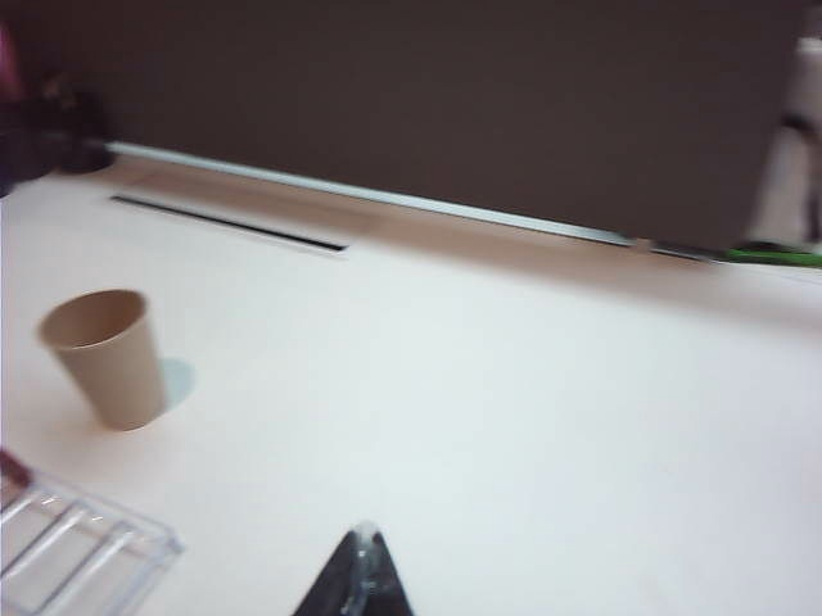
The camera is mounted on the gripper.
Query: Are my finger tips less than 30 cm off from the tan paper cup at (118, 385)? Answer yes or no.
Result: no
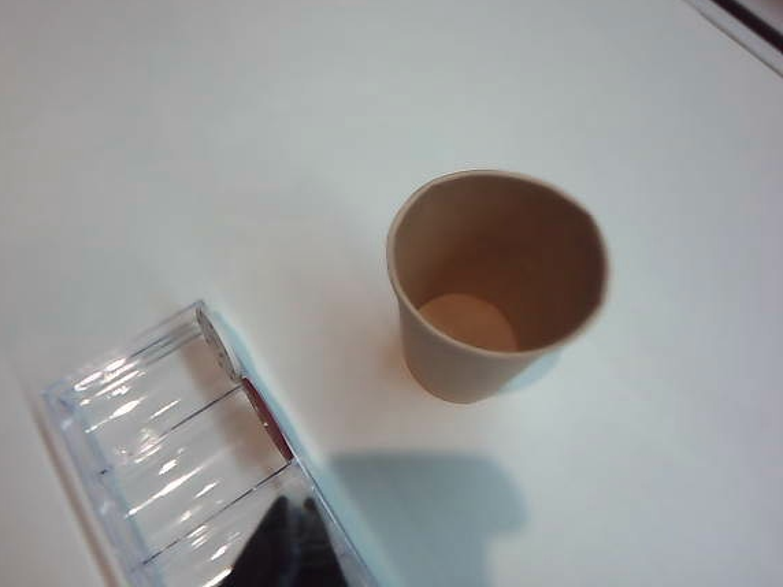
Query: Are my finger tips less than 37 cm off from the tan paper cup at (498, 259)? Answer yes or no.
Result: yes
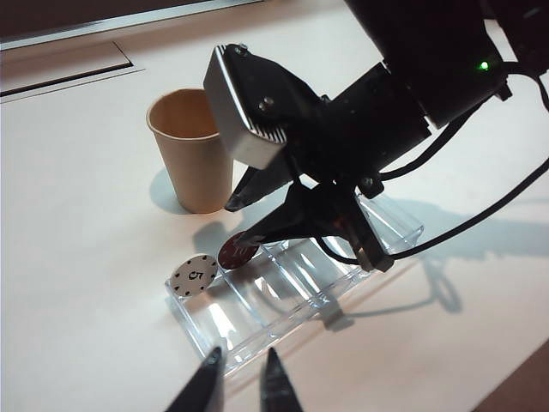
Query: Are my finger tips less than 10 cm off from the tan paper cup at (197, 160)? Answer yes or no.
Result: no
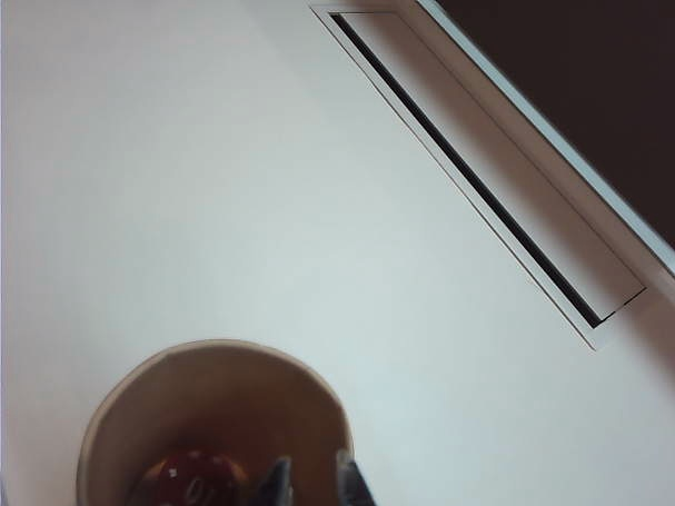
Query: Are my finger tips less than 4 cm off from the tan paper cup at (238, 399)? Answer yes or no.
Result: no
